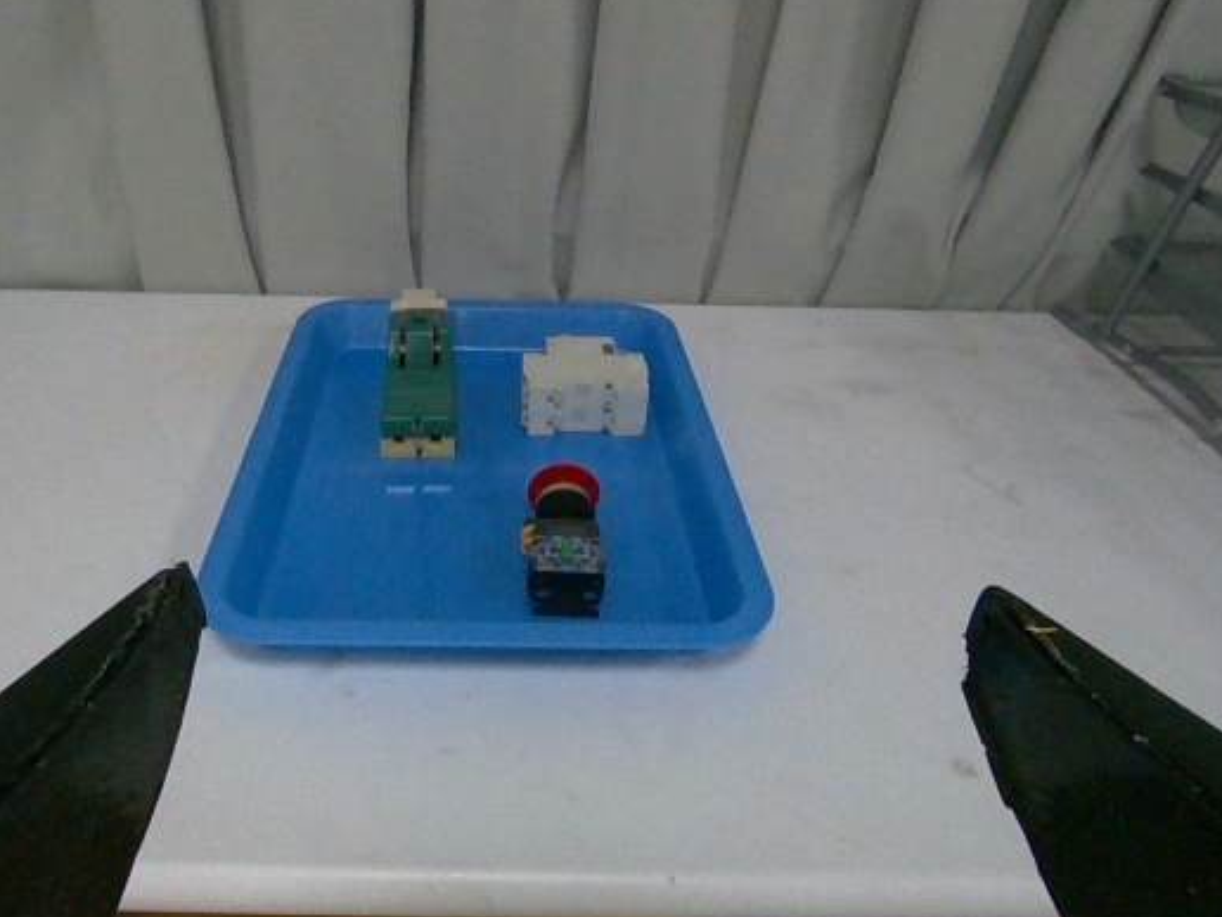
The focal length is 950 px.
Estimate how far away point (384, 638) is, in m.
0.403
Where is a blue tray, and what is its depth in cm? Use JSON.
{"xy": [346, 548], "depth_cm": 49.5}
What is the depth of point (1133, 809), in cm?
7.7
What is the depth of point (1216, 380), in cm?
62.5
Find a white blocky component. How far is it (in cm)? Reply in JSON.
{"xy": [583, 387], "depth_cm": 57.1}
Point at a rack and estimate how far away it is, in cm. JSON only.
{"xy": [1182, 366], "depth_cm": 64.5}
